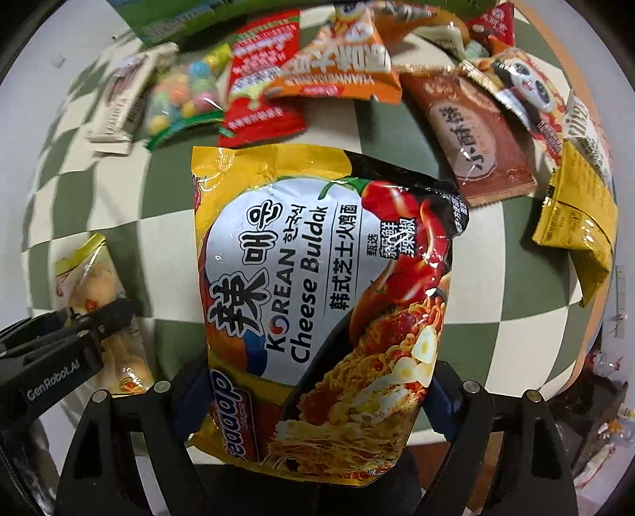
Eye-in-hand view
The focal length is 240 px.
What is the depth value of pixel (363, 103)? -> about 12.6 centimetres
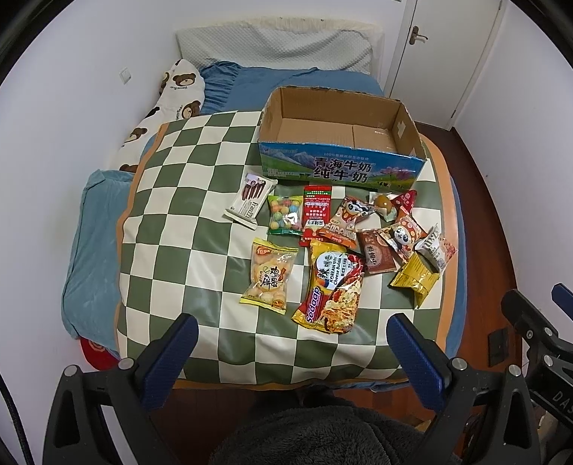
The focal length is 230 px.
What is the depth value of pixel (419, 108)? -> about 172.6 centimetres
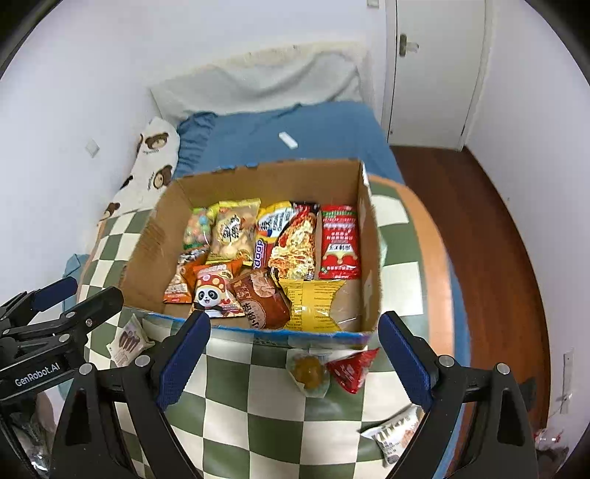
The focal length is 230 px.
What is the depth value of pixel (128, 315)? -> about 34.5 centimetres
